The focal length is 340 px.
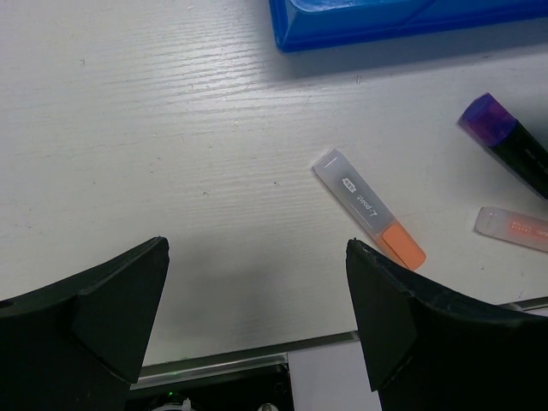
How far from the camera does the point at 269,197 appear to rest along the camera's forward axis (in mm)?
259

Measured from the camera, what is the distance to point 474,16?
0.228m

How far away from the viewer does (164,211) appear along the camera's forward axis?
0.254 m

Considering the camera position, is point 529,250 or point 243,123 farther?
point 529,250

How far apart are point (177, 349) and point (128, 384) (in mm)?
176

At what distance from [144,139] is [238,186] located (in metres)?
0.076

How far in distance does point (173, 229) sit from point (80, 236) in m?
0.069

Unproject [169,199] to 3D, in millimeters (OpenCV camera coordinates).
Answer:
(-73, -7, 253)

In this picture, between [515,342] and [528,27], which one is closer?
[515,342]

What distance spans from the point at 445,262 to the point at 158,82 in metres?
0.268

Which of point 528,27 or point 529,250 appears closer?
point 528,27

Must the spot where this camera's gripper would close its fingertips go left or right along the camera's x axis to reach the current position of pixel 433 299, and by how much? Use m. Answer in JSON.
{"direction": "right", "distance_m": 0.045}

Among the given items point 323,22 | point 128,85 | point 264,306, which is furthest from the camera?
point 264,306

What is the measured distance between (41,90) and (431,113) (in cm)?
28.7

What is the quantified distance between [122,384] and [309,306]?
19.2 centimetres

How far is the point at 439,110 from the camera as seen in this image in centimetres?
25.9

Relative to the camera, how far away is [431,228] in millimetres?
275

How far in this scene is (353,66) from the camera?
9.75 inches

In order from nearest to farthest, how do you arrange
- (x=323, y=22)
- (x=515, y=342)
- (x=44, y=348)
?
(x=515, y=342)
(x=44, y=348)
(x=323, y=22)

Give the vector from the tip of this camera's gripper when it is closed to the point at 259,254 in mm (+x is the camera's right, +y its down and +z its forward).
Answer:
(-1, 20, 117)

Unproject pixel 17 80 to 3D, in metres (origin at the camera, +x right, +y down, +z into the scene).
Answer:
(-0.173, -0.088, 0.230)

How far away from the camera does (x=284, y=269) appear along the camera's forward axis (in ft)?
0.886

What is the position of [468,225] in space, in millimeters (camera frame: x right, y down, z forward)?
(168, 14, 278)

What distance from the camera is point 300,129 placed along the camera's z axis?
0.828 ft

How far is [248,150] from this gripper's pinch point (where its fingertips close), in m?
0.119

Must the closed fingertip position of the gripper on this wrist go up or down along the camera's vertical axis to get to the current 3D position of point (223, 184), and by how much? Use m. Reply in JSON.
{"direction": "up", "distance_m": 0.035}

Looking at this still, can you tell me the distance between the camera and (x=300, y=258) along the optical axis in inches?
10.62
